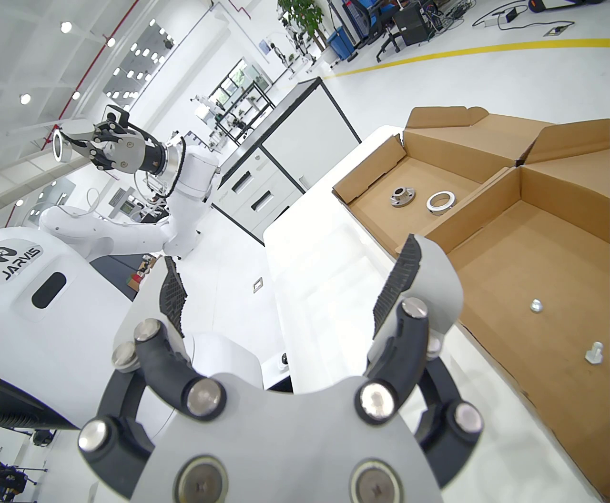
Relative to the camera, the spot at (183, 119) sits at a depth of 206.1 inches.
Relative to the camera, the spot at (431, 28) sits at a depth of 99.8 inches.
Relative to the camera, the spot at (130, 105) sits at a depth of 196.6 inches.
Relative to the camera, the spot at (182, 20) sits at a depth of 173.9 inches.
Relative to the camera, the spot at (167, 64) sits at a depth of 186.2 inches.
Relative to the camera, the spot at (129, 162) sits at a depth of 16.3 inches.
